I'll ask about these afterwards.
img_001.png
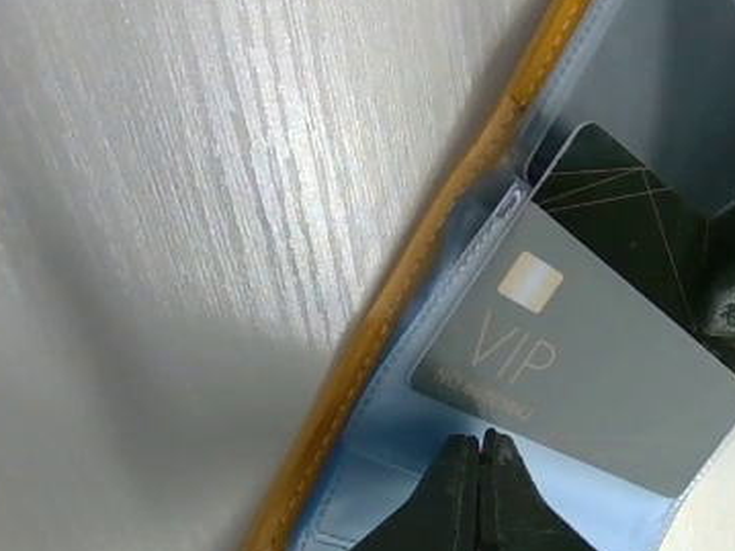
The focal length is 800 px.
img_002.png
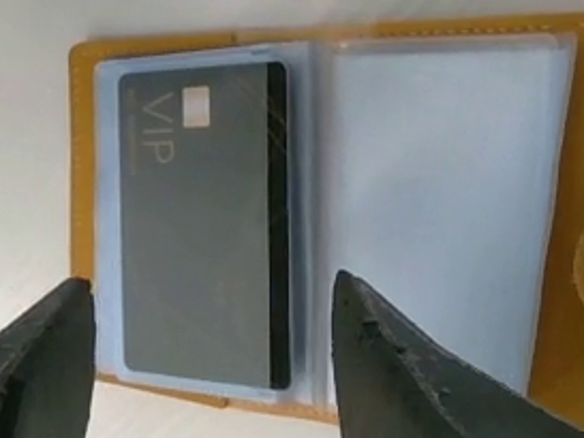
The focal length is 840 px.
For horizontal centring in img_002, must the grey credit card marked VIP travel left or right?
Right
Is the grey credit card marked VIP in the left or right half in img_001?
Right
